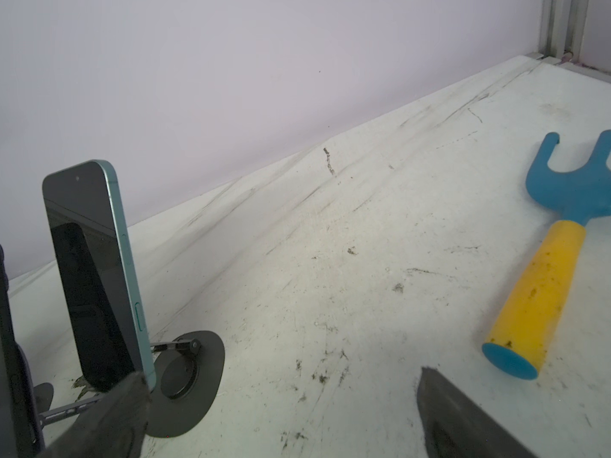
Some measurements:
left or right for the yellow handle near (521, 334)

Right.

What's the planar correction from the current tool axis to the blue-edged phone near (81, 193)? Give it in millimeters.

Left by 128 millimeters, up by 21 millimeters.

Range to the blue-edged phone near (81, 193)? Give it in millimeters.

Around 185 millimeters.

Determine if the end effector, advanced 100 millimeters along its pointing direction, would still be short of the yellow handle. (yes/no)

No.

